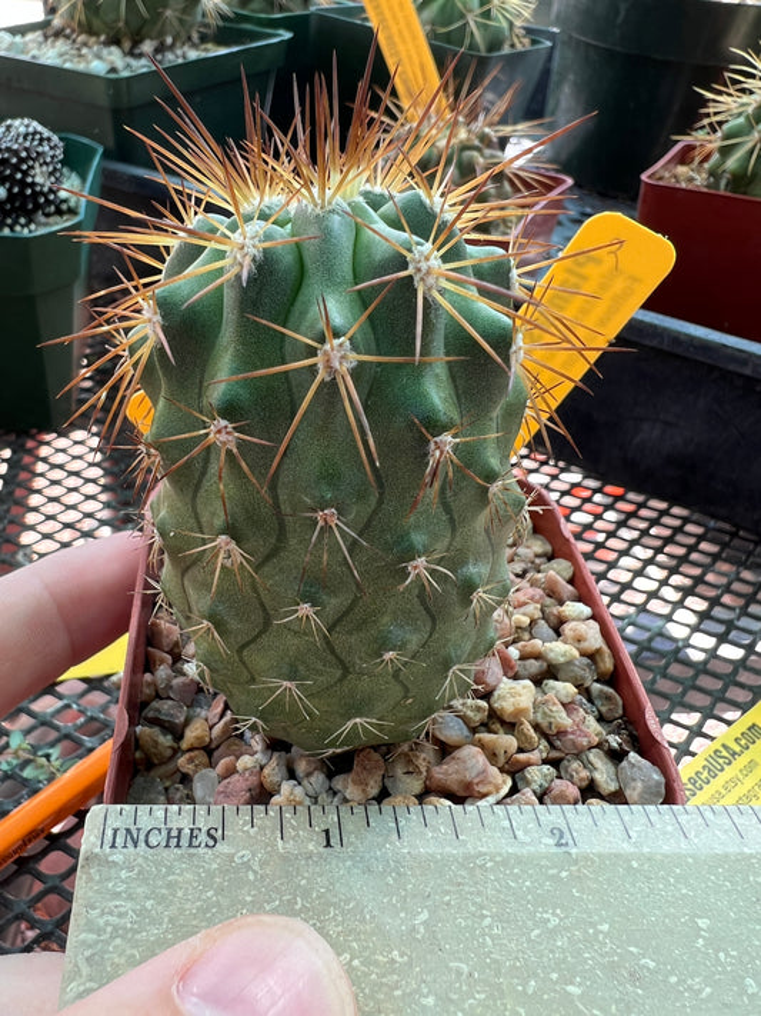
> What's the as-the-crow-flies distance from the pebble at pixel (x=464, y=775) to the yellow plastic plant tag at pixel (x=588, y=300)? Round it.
6 cm.
